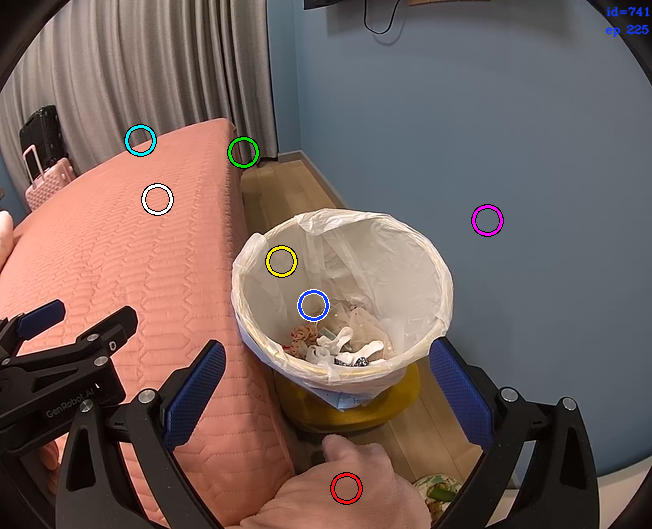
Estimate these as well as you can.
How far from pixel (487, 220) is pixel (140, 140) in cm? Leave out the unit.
187.1
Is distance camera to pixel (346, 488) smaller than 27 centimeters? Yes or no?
yes
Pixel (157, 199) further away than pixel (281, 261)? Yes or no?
yes
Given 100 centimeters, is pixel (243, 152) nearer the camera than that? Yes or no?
no
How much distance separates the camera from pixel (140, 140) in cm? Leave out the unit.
114.0
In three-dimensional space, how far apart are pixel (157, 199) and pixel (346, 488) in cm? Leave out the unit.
59.3
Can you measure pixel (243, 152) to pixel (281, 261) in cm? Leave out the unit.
151.7
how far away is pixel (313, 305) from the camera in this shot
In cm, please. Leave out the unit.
45.5
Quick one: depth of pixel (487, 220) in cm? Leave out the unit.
43.7
